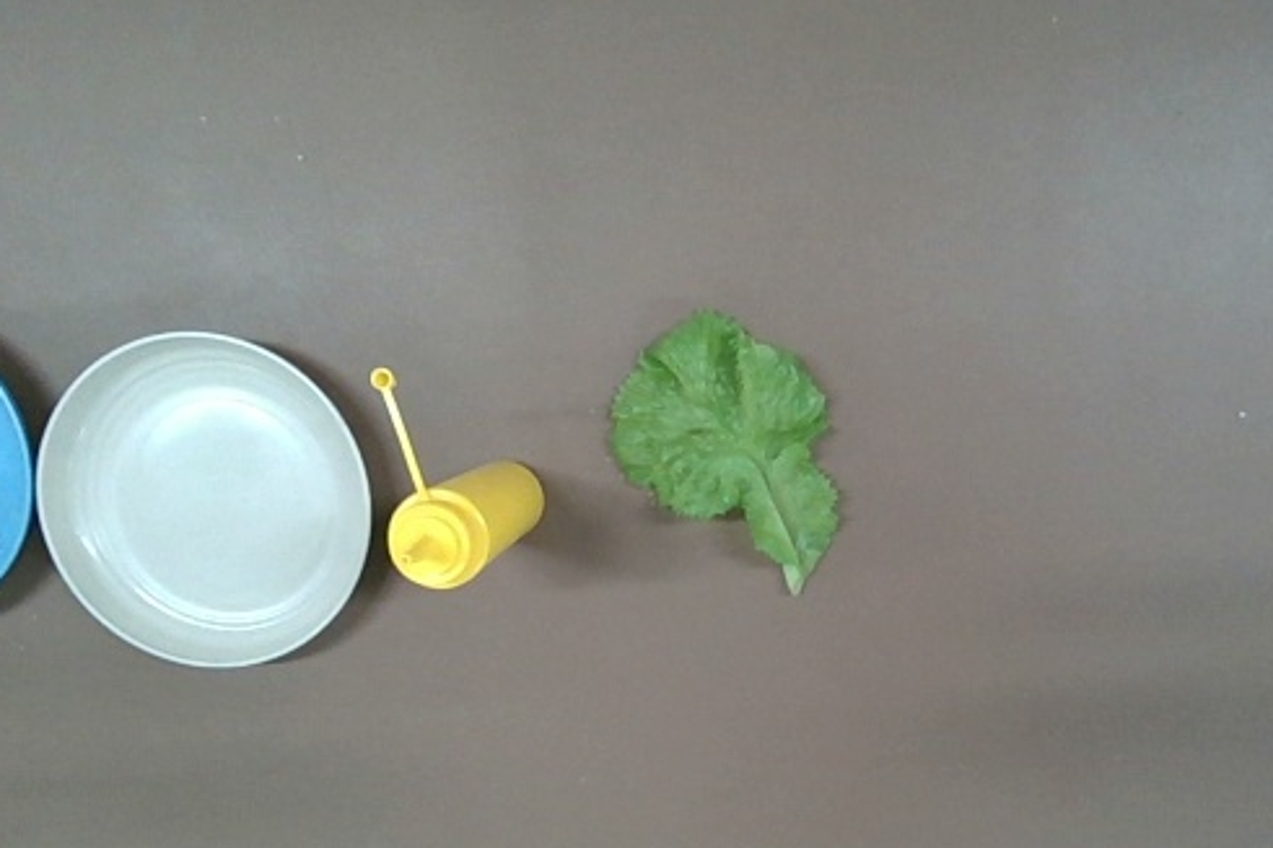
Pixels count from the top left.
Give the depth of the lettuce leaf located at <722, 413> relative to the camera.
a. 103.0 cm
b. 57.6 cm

b.

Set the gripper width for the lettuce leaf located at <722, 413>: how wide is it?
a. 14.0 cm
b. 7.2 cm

a.

